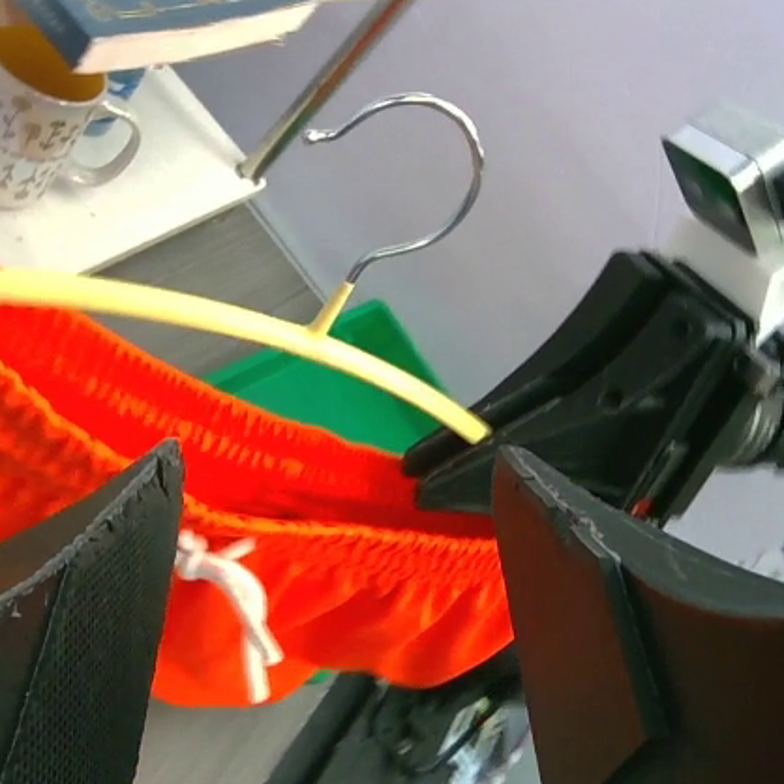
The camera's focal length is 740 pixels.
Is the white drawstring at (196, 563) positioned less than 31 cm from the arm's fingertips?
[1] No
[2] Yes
2
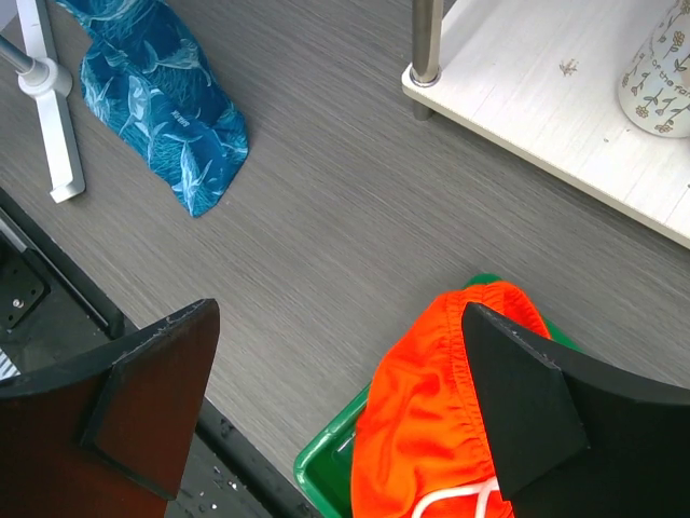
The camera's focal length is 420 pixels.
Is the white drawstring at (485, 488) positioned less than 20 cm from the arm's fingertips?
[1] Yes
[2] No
2
